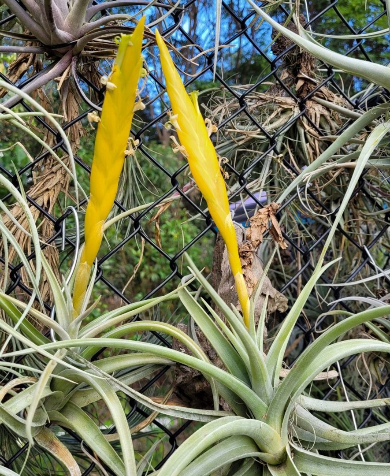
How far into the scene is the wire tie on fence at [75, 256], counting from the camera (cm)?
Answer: It's 59.8 cm away.
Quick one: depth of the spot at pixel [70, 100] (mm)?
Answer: About 681 mm.
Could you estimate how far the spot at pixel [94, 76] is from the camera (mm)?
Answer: It's about 692 mm away.
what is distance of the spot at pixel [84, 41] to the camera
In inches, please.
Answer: The spot at pixel [84, 41] sits about 24.6 in away.
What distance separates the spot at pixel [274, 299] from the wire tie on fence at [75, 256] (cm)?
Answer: approx 21.6 cm
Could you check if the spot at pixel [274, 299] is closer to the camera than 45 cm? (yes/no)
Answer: No
